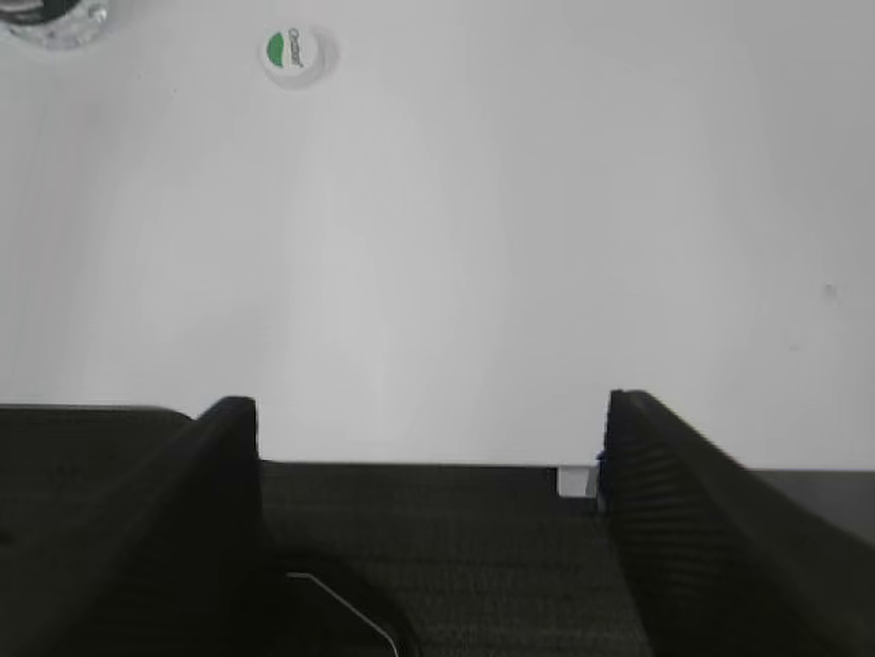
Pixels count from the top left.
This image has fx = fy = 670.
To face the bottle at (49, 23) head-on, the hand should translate 0.189 meters to the left and 0.060 meters up.
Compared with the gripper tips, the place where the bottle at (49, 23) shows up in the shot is higher.
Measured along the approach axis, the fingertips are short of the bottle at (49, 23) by 0.275 meters.
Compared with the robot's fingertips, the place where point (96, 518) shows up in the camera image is lower.
